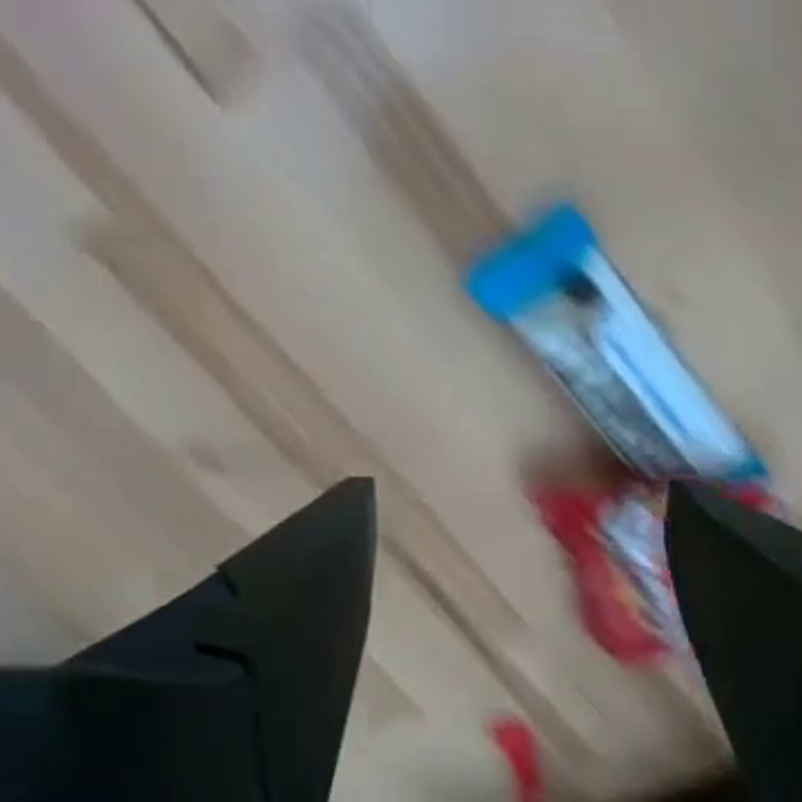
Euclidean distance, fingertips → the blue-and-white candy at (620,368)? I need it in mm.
The fingertips are 84 mm from the blue-and-white candy at (620,368).
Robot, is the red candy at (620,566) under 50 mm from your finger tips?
no
